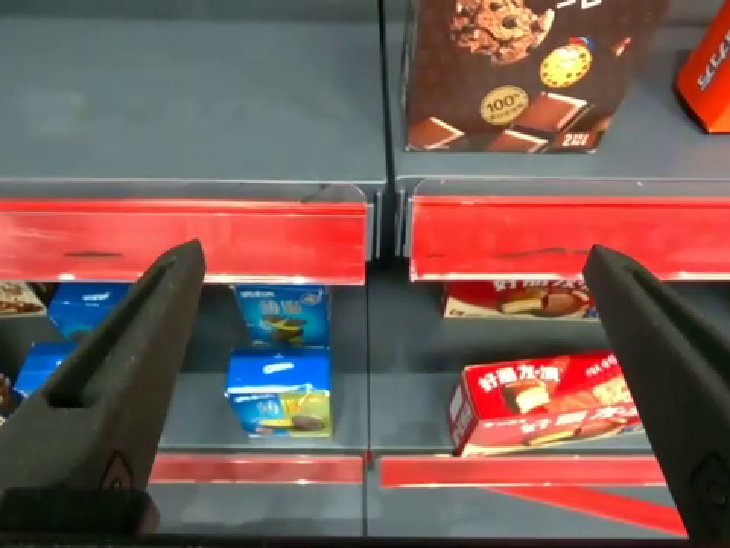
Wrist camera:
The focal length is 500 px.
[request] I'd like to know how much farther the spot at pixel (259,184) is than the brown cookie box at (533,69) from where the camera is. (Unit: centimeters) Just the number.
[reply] 3.4
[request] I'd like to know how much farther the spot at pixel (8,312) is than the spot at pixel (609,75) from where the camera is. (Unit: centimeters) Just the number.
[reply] 40.7
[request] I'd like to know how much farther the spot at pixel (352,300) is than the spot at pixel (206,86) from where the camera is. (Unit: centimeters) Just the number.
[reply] 38.6
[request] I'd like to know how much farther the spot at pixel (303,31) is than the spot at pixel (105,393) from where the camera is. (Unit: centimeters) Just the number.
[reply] 23.5
